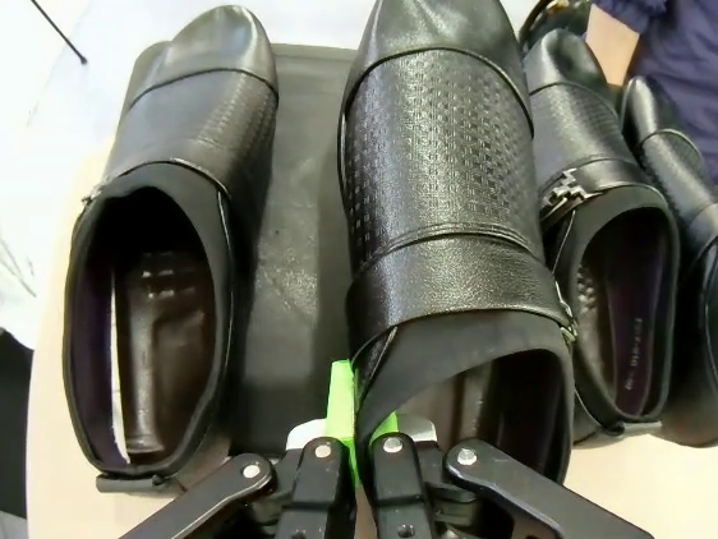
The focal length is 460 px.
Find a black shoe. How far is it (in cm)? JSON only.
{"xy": [458, 319], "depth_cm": 10.8}
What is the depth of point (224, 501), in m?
0.085
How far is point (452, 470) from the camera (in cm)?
8.9
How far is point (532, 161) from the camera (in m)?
0.147
